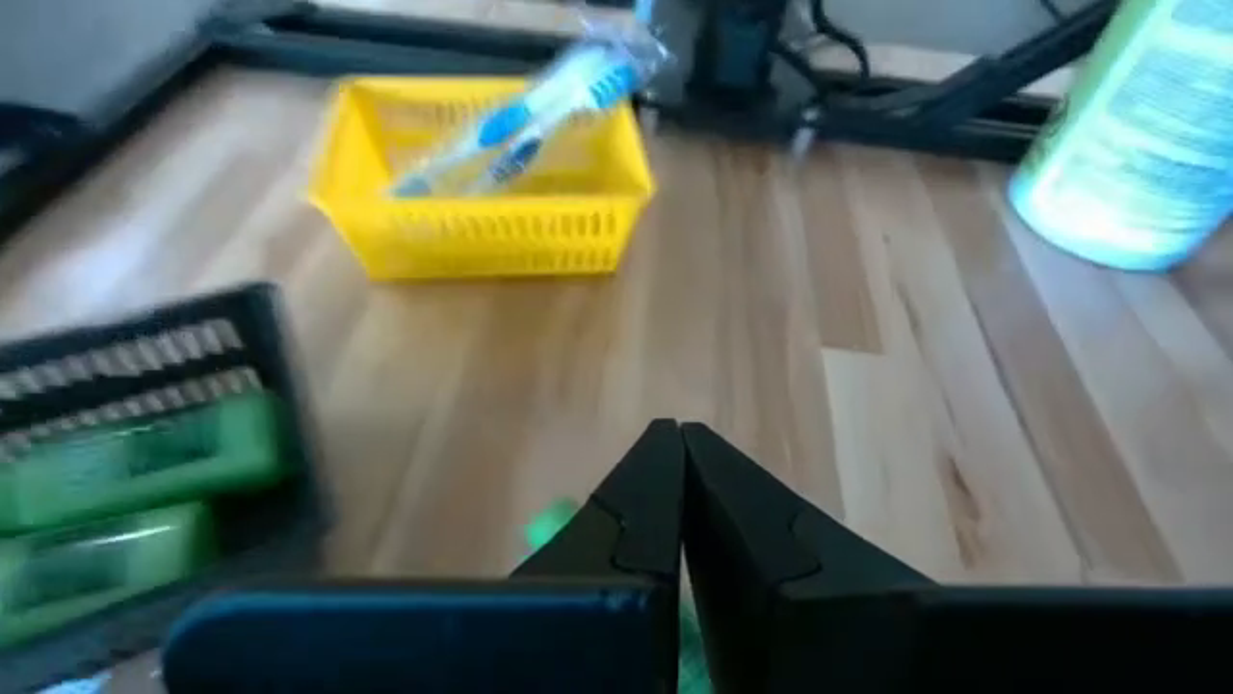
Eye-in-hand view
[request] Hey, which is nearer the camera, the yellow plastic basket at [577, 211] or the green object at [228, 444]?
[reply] green object
